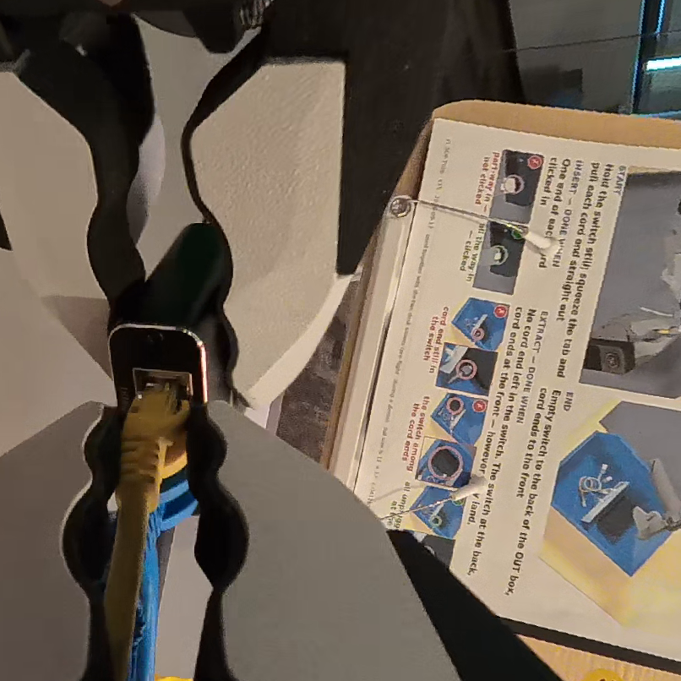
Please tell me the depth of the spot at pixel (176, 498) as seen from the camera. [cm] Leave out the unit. 14.8
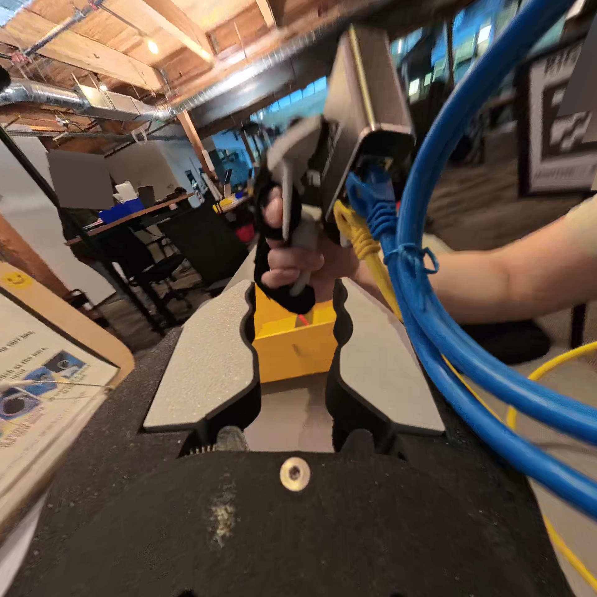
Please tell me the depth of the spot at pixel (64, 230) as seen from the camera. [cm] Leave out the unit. 245.0
